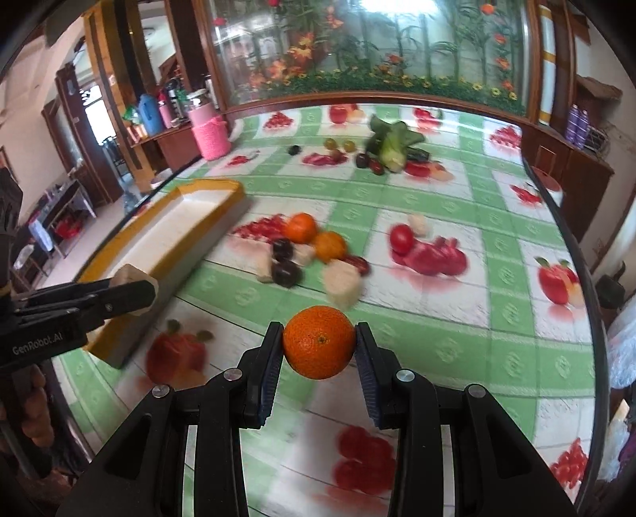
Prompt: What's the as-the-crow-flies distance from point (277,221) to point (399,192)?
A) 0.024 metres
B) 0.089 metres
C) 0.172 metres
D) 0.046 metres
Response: C) 0.172 metres

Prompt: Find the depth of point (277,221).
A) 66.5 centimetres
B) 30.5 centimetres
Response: B) 30.5 centimetres

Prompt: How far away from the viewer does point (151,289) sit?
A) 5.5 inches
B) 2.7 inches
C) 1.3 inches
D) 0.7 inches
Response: A) 5.5 inches

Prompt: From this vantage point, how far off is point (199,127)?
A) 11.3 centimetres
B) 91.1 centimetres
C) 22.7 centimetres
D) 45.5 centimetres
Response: D) 45.5 centimetres

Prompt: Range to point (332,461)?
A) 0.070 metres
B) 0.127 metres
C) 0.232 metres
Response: B) 0.127 metres

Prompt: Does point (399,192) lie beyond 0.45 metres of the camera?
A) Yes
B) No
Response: B) No

